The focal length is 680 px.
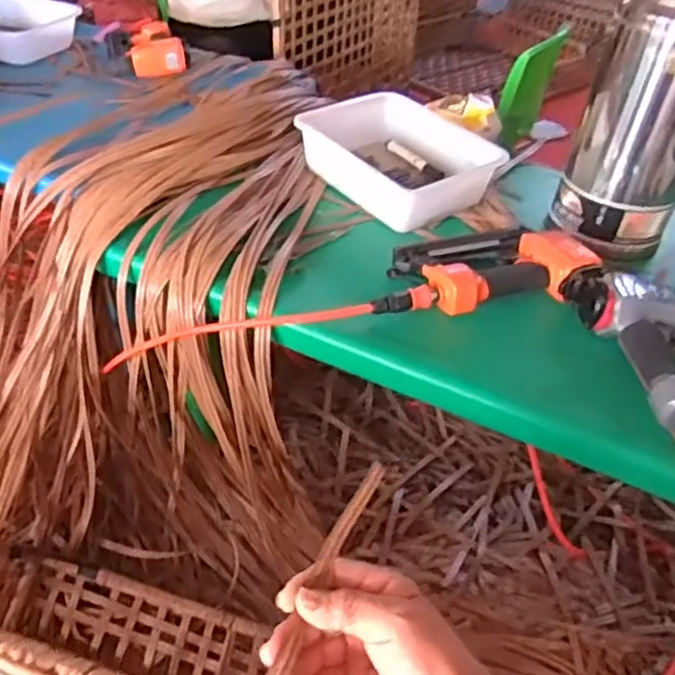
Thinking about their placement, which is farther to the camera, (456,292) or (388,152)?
(388,152)

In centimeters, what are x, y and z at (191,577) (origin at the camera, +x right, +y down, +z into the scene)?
(-22.9, 37.0, 103.6)

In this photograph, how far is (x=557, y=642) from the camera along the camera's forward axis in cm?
102.6

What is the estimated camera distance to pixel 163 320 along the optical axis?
85.3 cm

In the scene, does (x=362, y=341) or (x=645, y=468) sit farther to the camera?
(x=362, y=341)

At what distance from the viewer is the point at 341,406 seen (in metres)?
1.355

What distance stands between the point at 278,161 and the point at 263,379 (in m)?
0.401

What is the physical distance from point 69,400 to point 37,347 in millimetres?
90

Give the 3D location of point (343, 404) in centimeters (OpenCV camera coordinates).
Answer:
(0.5, 13.2, 135.6)

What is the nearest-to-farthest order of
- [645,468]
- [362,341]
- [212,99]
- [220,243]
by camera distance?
[645,468], [362,341], [220,243], [212,99]

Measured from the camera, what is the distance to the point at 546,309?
864mm

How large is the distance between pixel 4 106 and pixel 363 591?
1.129 meters

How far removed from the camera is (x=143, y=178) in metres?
0.965

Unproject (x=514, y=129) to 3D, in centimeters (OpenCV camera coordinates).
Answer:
(43.4, -52.2, 176.3)

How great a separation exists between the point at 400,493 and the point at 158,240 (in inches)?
24.85

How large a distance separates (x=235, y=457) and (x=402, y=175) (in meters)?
0.518

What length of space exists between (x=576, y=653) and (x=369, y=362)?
581 mm

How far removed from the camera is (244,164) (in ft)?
3.405

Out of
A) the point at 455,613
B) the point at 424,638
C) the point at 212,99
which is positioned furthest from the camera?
the point at 212,99

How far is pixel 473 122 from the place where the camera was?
1.157 metres

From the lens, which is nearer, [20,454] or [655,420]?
[655,420]

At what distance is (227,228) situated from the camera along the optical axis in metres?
0.897

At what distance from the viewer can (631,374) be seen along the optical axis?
80.3 centimetres
